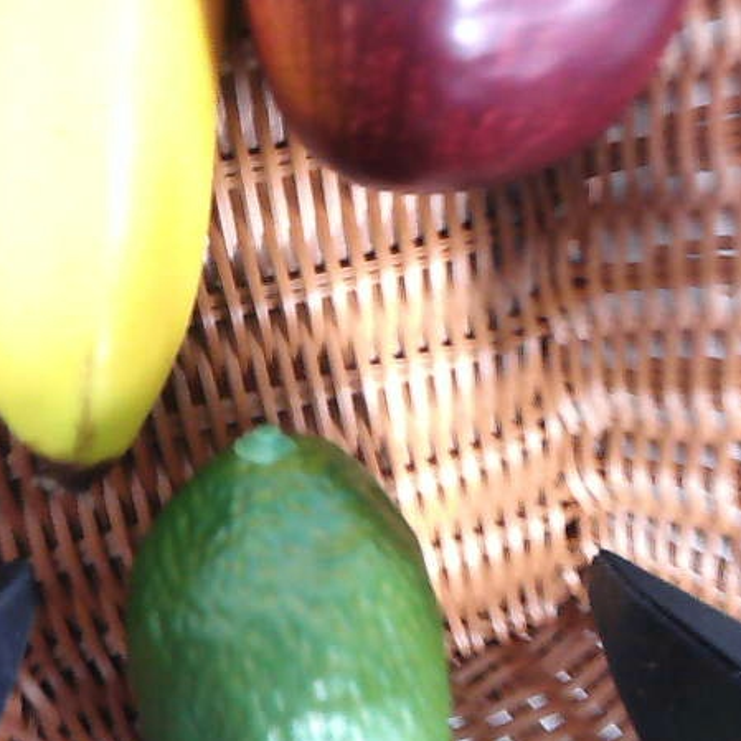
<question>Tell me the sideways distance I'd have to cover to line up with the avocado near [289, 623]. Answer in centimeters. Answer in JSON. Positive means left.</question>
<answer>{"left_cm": 0.5}</answer>
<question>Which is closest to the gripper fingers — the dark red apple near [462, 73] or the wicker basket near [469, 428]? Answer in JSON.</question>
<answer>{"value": "wicker basket"}</answer>
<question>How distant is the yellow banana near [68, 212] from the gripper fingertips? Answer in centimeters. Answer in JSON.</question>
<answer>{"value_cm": 6.8}</answer>
